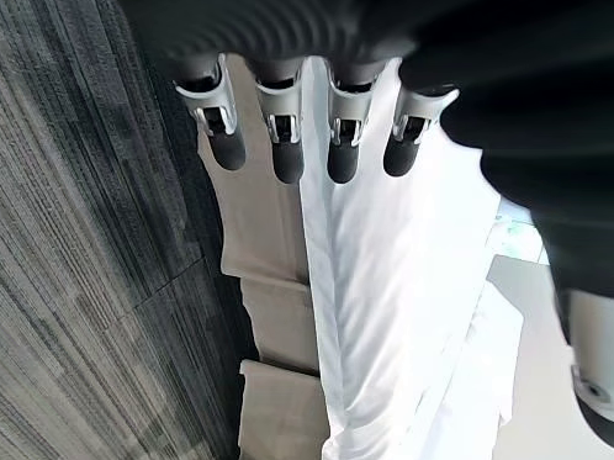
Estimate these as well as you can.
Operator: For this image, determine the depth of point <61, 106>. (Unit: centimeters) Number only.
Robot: 70.7
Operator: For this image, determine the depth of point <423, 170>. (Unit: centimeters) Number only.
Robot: 46.8
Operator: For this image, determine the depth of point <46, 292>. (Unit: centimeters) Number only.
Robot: 73.8
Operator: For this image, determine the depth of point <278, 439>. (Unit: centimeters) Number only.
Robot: 101.1
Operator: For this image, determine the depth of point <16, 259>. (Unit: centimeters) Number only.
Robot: 68.9
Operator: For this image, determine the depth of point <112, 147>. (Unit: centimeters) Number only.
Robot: 79.2
